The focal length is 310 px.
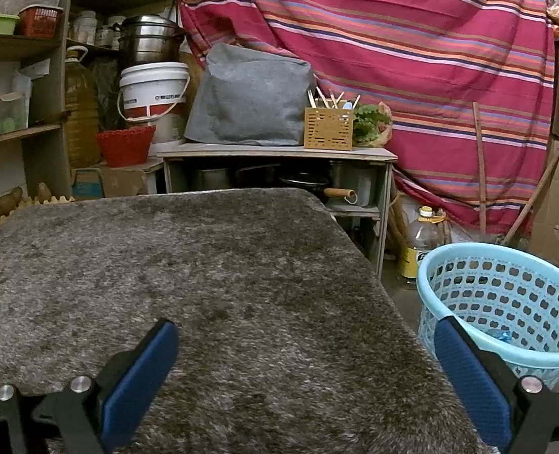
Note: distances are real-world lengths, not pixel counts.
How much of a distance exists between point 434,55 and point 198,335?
141.0cm

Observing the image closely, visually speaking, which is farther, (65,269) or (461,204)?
(461,204)

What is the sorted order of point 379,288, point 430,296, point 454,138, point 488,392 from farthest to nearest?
point 454,138 → point 379,288 → point 430,296 → point 488,392

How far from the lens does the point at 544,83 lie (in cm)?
102.9

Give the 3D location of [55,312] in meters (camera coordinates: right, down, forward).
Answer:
(-0.250, 0.093, 0.271)

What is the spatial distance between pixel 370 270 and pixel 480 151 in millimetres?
1256

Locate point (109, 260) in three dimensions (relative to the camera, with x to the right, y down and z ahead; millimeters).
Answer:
(-238, 46, 389)

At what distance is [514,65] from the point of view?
1.040 m

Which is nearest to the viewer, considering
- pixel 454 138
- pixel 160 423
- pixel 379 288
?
pixel 160 423

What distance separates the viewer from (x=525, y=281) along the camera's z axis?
0.353 metres

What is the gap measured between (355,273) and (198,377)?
206 millimetres

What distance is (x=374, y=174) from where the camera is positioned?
0.972m

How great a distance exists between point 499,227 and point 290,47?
133.9cm

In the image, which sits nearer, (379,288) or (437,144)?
(379,288)

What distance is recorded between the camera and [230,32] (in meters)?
1.155

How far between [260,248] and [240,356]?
197 millimetres

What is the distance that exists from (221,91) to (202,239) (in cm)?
75.3

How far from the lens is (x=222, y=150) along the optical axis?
3.139 ft

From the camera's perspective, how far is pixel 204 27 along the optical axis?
1185 millimetres

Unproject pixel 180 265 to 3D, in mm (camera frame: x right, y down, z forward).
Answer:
(-124, 48, 375)

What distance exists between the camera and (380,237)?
1002 millimetres

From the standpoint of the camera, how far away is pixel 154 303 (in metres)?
0.299
